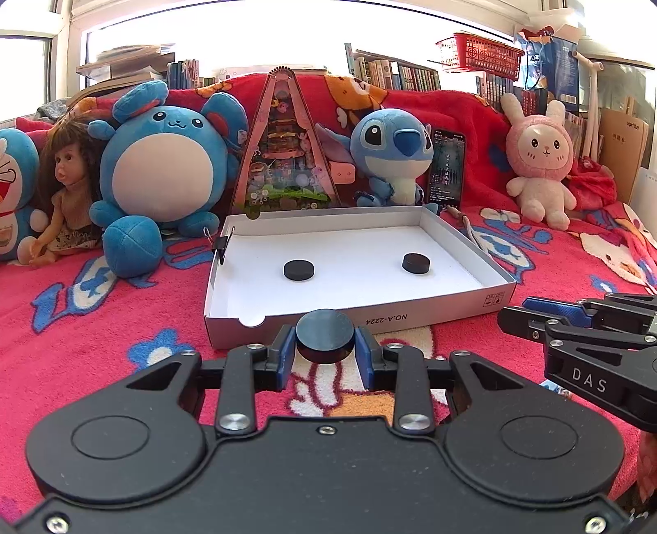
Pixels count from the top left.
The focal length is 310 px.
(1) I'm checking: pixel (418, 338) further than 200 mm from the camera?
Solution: Yes.
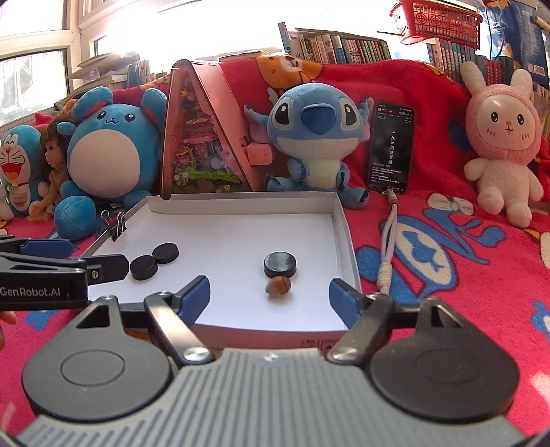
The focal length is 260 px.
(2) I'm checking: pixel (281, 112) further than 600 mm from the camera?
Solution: No.
